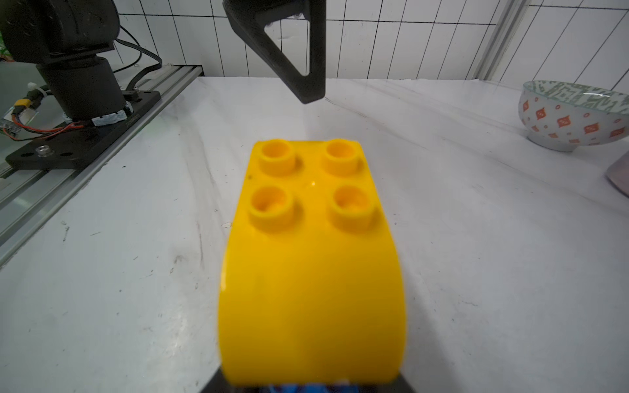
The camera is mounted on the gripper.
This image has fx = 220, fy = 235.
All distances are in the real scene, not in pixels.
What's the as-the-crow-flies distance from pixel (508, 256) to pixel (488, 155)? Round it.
16 centimetres
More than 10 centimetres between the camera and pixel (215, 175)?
Yes
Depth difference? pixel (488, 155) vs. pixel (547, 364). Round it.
16 centimetres
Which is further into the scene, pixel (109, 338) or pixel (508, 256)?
Pixel (508, 256)
